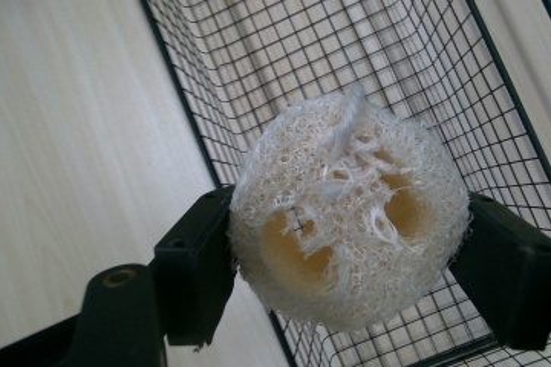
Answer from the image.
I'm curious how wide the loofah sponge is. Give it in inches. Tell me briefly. Side to side, the width of the loofah sponge is about 1.9 inches.
